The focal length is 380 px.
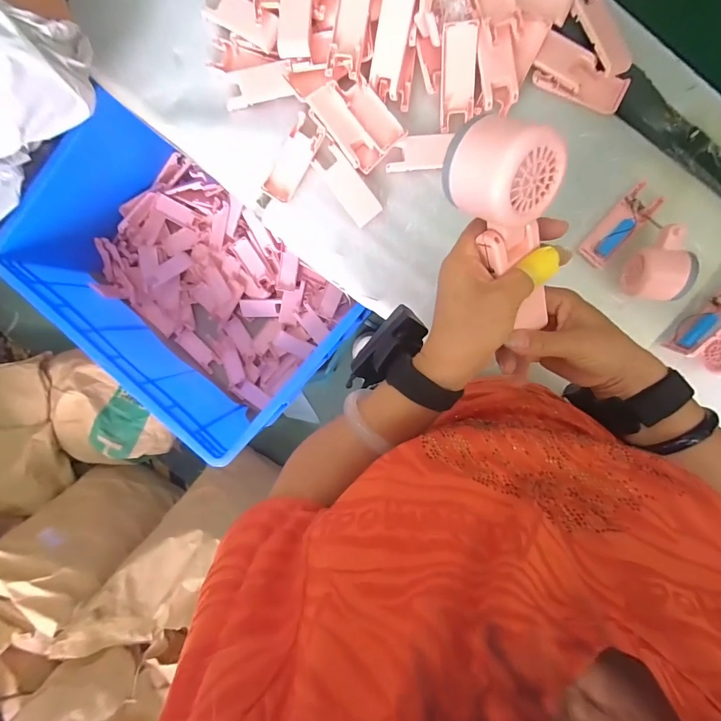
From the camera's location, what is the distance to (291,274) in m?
0.746

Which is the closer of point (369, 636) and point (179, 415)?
point (369, 636)

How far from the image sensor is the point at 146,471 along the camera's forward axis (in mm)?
1241

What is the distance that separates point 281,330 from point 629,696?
2.344ft

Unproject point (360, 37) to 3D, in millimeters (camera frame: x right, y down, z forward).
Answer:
(0, -372, 435)

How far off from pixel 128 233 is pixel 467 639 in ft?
2.900

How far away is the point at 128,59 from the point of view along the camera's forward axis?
0.492 meters

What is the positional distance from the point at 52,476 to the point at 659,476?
151.2 centimetres

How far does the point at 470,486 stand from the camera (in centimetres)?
23.5

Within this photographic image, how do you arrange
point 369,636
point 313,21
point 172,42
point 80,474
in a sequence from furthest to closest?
1. point 80,474
2. point 172,42
3. point 313,21
4. point 369,636

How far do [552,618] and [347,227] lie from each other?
1.466 ft

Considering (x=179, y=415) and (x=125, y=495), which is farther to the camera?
(x=125, y=495)

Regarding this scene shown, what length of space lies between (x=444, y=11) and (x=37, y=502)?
5.022 feet

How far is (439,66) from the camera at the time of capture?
17.45 inches

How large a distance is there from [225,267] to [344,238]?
38.4cm

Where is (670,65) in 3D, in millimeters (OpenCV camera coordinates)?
(359, -341, 438)

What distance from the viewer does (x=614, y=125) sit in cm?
44.6

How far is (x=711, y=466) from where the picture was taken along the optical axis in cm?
30.7

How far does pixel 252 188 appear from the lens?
1.642 feet

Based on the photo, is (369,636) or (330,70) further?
(330,70)

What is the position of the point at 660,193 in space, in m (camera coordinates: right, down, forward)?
(0.355, -0.197, 0.447)

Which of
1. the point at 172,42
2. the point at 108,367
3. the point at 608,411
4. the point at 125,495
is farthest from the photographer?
the point at 125,495

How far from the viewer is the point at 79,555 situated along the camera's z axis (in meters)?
0.980
